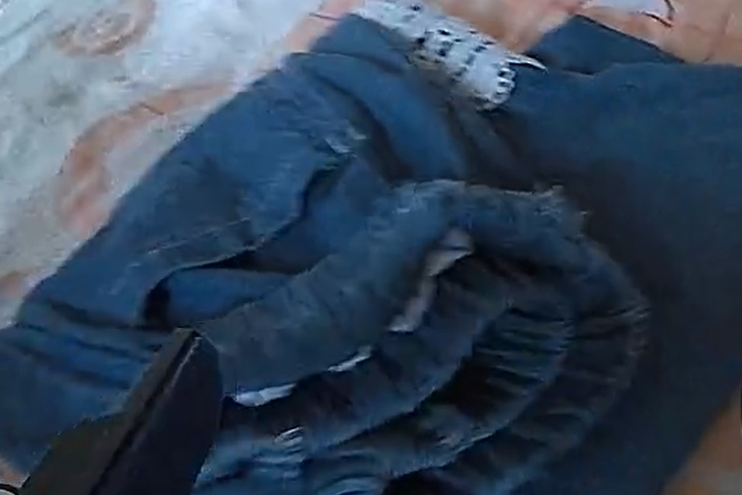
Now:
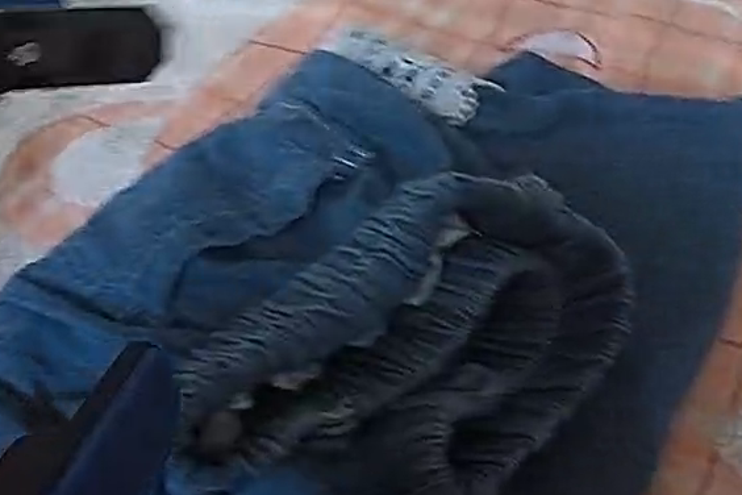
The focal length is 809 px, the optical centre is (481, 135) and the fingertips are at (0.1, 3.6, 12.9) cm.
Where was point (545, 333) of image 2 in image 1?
[543, 368]
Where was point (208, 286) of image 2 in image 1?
[194, 298]
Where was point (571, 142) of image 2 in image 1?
[610, 131]
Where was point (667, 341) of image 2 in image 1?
[687, 377]
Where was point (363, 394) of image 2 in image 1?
[315, 430]
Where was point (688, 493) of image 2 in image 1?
out of view
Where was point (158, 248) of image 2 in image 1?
[134, 270]
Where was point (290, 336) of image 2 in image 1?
[254, 359]
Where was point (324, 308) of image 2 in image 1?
[293, 331]
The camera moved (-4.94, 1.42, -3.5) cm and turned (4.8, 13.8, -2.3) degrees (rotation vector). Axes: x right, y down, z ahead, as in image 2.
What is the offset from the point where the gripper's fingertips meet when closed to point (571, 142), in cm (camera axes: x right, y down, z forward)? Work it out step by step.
Same point in image 1: (610, 131)
Lens distortion: small
Without the rotation = (610, 131) rotated by (-4.8, -13.8, 2.3) degrees = (413, 200)
Parallax in x = 413 − 571 = -158 px
Pixels from centre = 413 − 481 = -68 px
Depth = (focal length × move right − pixels from centre × move ahead) / parallax = (809 × (-4.94) − (-68) × (-3.5)) / (-158) = (-3996.46 − 238) / (-158) = -4234.46 / (-158) = 26.8 cm
Right of the camera = (x − centre x) × depth / focal length = (571 − 481) × 26.8 / 809 = 3.0 cm
Down from the camera = (y − centre y) × depth / focal length = (142 − 135) × 26.8 / 809 = 0.2 cm
Offset = (right, down, depth) − fingertips = (3.0, 0.2, 26.8) − (0.1, 3.6, 12.9) = (2.9, -3.4, 13.9) cm
Between the fingers? no
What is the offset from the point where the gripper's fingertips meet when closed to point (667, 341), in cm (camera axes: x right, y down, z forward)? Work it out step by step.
Same point in image 1: (687, 377)
Lens distortion: large, but it has little effect on this depth
Without the rotation = (687, 377) rotated by (-4.8, -13.8, 2.3) degrees = (480, 449)
Parallax in x = 480 − 667 = -187 px
Pixels from centre = 480 − 481 = -1 px
Depth = (focal length × move right − pixels from centre × move ahead) / parallax = (809 × (-4.94) − (-1) × (-3.5)) / (-187) = (-3996.46 − 3.5) / (-187) = -3999.96 / (-187) = 21.4 cm
Right of the camera ≈ 5.1 cm
Down from the camera ≈ 5.7 cm
Offset = (right, down, depth) − fingertips = (5.1, 5.7, 21.4) − (0.1, 3.6, 12.9) = (5.0, 2.1, 8.5) cm
Between the fingers? no
